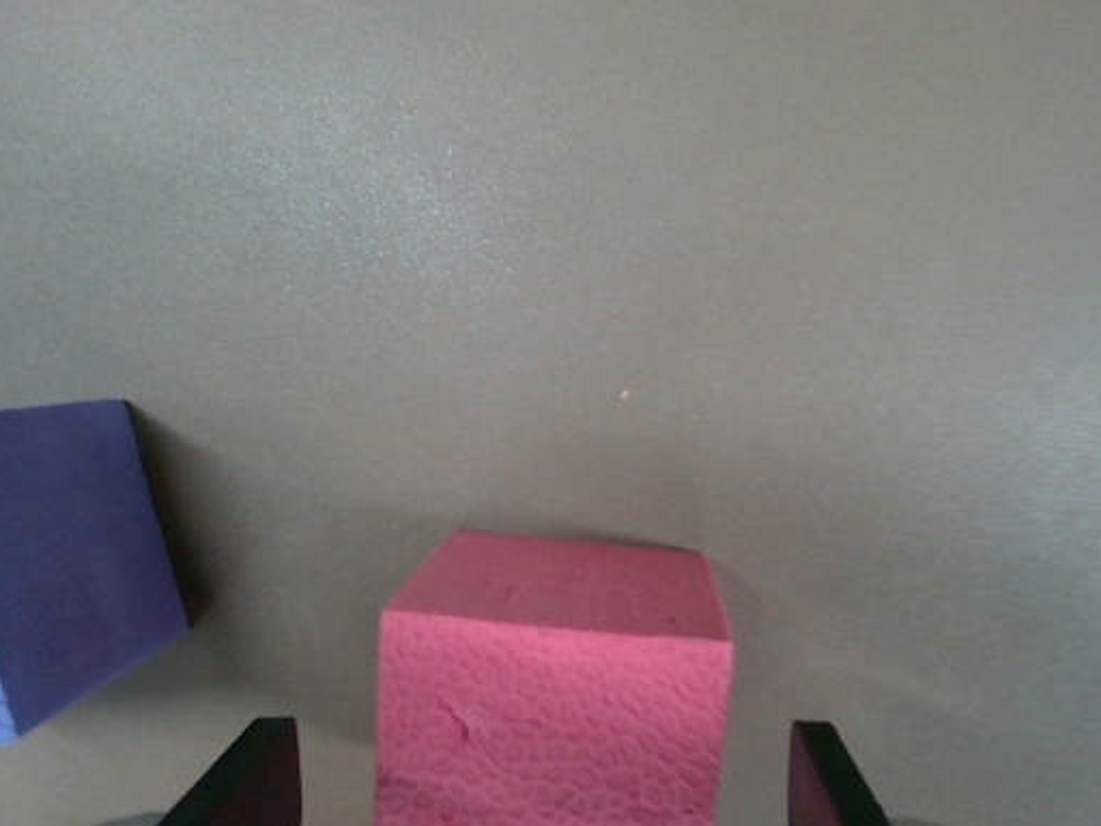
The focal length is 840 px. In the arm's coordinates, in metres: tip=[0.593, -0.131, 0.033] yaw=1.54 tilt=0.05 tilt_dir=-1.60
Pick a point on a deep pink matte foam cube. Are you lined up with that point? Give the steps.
Deep pink matte foam cube: at (558, 674)
Going straight down, the gripper lands at: (543, 767)
Gap right in the image ≈ 0.005 m
Gap up in the image ≈ 0.027 m
Image right, in the arm's axes = (cos(yaw), sin(yaw)) = (cos(1.54), sin(1.54)) = (0.031, 1.000)
Image up, in the arm's axes = (-sin(yaw), cos(yaw)) = (-1.000, 0.031)
Move = gap right × image right + gap up × image up = 0.005 × (0.031, 1.000) + 0.027 × (-1.000, 0.031) = (-0.027, 0.006) m
Target = tip + move = (0.593, -0.131) + (-0.027, 0.006) = (0.566, -0.125) m
Distance to move = √((-0.027)² + 0.006²) = 0.028 m
Lined up (within 0.02 m)? 0.028 ≥ 0.02, so no
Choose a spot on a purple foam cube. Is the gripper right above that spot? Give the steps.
Purple foam cube: at (37, 577)
Going straight down, the gripper lands at: (543, 767)
Gap right in the image ≈ -0.098 m
Gap up in the image ≈ 0.040 m
Image right, in the arm's axes = (cos(yaw), sin(yaw)) = (cos(1.54), sin(1.54)) = (0.031, 1.000)
Image up, in the arm's axes = (-sin(yaw), cos(yaw)) = (-1.000, 0.031)
Move = gap right × image right + gap up × image up = -0.098 × (0.031, 1.000) + 0.040 × (-1.000, 0.031) = (-0.043, -0.097) m
Target = tip + move = (0.593, -0.131) + (-0.043, -0.097) = (0.550, -0.228) m
Distance to move = √((-0.043)² + (-0.097)²) = 0.106 m
Lined up (within 0.02 m)? 0.106 ≥ 0.02, so no
